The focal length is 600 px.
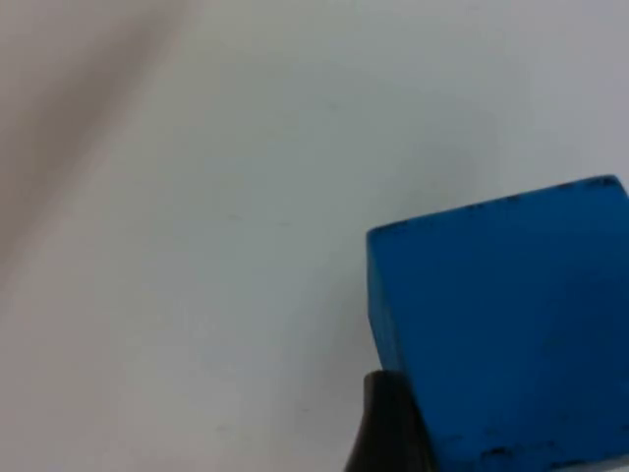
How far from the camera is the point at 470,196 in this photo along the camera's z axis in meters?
0.304

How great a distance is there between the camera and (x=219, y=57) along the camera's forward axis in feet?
1.103

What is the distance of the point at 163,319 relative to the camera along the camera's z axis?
0.903 ft

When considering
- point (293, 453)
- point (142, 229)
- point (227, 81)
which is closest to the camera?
point (293, 453)

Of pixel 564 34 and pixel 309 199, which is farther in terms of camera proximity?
pixel 564 34

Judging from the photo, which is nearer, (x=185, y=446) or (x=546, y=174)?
(x=185, y=446)

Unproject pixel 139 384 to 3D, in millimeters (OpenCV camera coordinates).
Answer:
(-76, 58, 263)

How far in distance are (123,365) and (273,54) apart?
0.614 ft

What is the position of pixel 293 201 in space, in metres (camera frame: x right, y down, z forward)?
(-0.010, -0.026, 0.301)

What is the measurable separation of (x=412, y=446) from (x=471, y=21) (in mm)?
322

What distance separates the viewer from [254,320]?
0.904ft

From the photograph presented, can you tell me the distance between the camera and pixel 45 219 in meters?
0.294

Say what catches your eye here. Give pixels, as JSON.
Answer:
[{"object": "large blue block", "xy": [511, 315]}]

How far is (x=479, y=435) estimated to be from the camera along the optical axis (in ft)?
0.301

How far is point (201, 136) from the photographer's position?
315 mm

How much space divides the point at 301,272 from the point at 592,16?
0.237 meters

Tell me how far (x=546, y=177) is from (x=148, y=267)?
0.204 meters

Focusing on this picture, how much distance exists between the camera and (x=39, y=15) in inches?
13.55
